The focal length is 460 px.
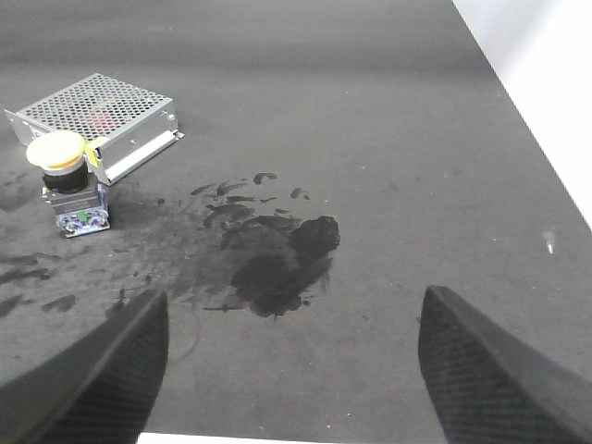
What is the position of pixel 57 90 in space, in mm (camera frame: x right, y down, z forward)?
(-283, -140, 548)

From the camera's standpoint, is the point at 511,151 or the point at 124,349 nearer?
the point at 124,349

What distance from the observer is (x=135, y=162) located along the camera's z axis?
0.43m

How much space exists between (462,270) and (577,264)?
0.09 metres

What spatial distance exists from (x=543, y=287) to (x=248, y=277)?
20.9 cm

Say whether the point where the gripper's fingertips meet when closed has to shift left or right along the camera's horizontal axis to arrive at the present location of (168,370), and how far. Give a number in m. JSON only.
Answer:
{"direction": "left", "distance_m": 0.077}

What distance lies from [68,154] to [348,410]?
0.25m

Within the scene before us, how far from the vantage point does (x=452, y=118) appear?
1.622ft

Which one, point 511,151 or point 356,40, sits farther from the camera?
point 356,40

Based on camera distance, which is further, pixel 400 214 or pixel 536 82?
pixel 536 82

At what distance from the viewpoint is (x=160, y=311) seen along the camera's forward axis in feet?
0.36

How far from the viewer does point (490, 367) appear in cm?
8.4

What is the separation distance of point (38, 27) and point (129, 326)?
76.3 cm

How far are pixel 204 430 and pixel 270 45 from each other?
526 millimetres

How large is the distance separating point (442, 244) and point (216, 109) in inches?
11.48

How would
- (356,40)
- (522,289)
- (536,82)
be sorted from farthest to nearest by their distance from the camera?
(356,40)
(536,82)
(522,289)

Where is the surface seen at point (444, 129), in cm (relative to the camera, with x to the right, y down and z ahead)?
(15.5, -8.1, 47.8)

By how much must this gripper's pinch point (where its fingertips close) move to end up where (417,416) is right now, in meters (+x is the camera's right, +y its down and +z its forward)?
(0.068, 0.088, 0.137)

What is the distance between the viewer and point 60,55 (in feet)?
2.04

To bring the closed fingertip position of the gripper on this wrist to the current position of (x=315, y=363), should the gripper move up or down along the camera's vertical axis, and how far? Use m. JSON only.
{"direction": "down", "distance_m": 0.067}

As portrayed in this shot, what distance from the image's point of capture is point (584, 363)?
28.1 centimetres

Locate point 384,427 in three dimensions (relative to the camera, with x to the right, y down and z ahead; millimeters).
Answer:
(49, 122, 254)

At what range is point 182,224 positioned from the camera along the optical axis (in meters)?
0.37

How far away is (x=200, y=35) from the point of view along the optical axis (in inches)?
26.39

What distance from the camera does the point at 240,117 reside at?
19.73 inches

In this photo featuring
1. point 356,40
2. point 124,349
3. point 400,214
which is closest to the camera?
point 124,349

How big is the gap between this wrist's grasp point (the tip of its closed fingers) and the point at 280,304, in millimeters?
198
